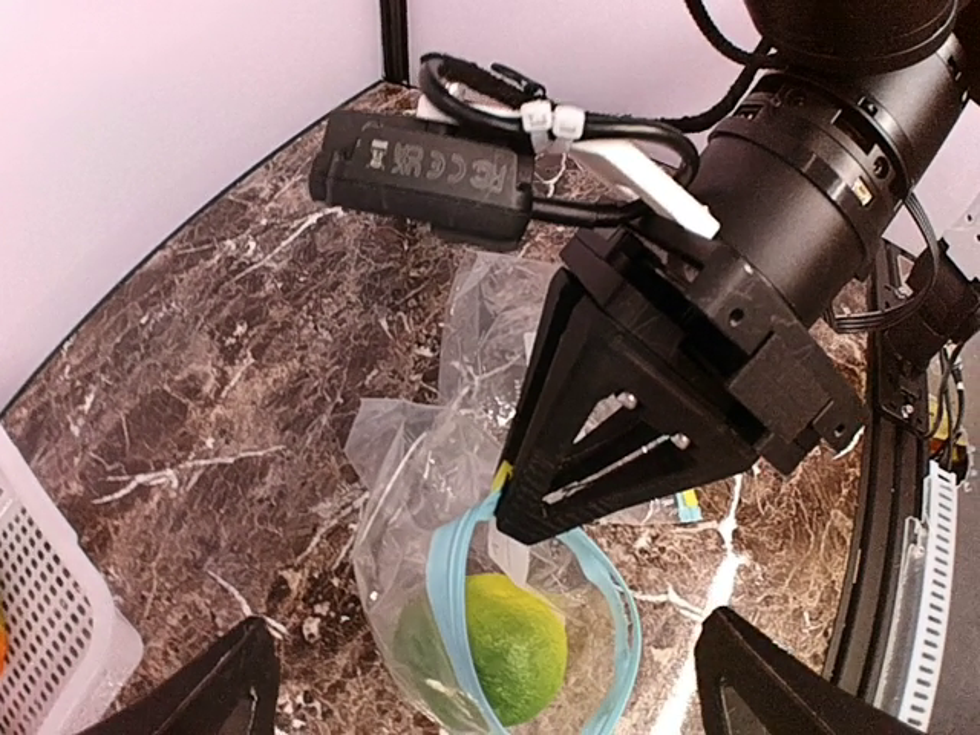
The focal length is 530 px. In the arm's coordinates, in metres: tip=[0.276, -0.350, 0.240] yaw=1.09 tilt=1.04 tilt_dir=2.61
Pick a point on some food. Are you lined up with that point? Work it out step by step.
Food: at (518, 642)
Where the gripper would land if it went straight down: (458, 679)
Gap right in the picture: about 0.020 m
Gap up in the picture: about 0.012 m
Picture right, in the arm's axes = (cos(yaw), sin(yaw)) = (cos(1.09), sin(1.09)) = (0.462, 0.887)
Picture up, in the arm's axes = (-sin(yaw), cos(yaw)) = (-0.887, 0.462)
Move = gap right * picture right + gap up * picture up = 0.020 * (0.462, 0.887) + 0.012 * (-0.887, 0.462) = (-0.001, 0.023) m
Target = tip + move = (0.276, -0.350) + (-0.001, 0.023) = (0.275, -0.327) m
Distance to move = sqrt((-0.001)^2 + 0.023^2) = 0.023 m
Lined up (within 0.02 m)? 0.023 >= 0.02, so no
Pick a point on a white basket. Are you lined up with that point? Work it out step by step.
White basket: at (58, 636)
Where the gripper would land if it went straight down: (458, 679)
Gap right in the picture: about -0.290 m
Gap up in the picture: about -0.013 m (measured in the arm's xy plane; from this camera angle, the point appears above the landing spot)
Picture right, in the arm's axes = (cos(yaw), sin(yaw)) = (cos(1.09), sin(1.09)) = (0.462, 0.887)
Picture up, in the arm's axes = (-sin(yaw), cos(yaw)) = (-0.887, 0.462)
Move = gap right * picture right + gap up * picture up = -0.290 * (0.462, 0.887) + (-0.013) * (-0.887, 0.462) = (-0.122, -0.263) m
Target = tip + move = (0.276, -0.350) + (-0.122, -0.263) = (0.154, -0.613) m
Distance to move = sqrt((-0.122)^2 + (-0.263)^2) = 0.290 m
Lined up (within 0.02 m)? 0.290 >= 0.02, so no
